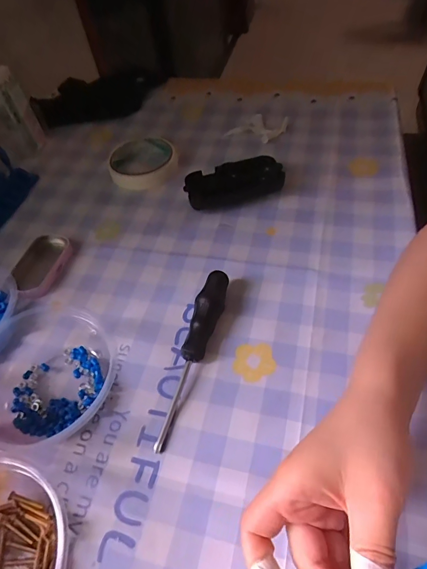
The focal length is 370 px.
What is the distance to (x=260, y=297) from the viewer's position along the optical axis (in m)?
0.354

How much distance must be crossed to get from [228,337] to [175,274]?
9.4 centimetres

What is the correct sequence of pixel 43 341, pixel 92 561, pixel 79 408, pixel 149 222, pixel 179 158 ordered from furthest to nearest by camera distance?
1. pixel 179 158
2. pixel 149 222
3. pixel 43 341
4. pixel 79 408
5. pixel 92 561

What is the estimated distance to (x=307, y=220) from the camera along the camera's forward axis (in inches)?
16.16

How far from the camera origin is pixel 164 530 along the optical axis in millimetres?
250

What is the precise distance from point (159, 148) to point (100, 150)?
0.088 m

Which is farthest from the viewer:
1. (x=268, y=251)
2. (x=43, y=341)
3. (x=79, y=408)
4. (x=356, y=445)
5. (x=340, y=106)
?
(x=340, y=106)

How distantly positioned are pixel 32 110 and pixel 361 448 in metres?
0.576

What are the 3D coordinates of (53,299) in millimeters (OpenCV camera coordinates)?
(-161, 15, 377)

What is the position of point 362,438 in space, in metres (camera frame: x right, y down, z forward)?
(0.077, 0.080, 0.194)

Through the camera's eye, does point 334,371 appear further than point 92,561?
Yes

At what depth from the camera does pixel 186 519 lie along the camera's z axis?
253 millimetres

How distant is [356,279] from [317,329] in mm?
68

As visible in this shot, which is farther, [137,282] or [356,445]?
[137,282]

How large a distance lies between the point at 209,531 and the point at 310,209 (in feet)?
1.053

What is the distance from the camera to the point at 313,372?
0.996 ft

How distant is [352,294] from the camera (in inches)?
13.61

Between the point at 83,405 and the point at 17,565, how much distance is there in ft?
0.339

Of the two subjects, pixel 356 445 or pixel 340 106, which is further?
pixel 340 106

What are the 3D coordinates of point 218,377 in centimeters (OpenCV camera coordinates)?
(0.4, 7.7, 30.9)

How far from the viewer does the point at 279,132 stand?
50.2cm

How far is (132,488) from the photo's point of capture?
26.7 centimetres

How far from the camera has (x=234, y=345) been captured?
0.326m
